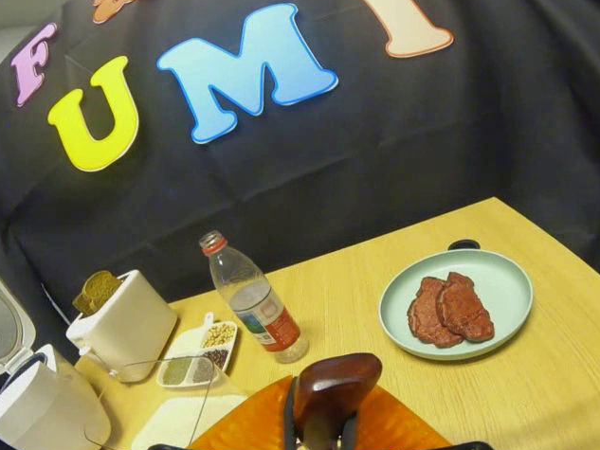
the plate near 503,279 camera distance: 0.323 metres
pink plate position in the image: can't see any pink plate
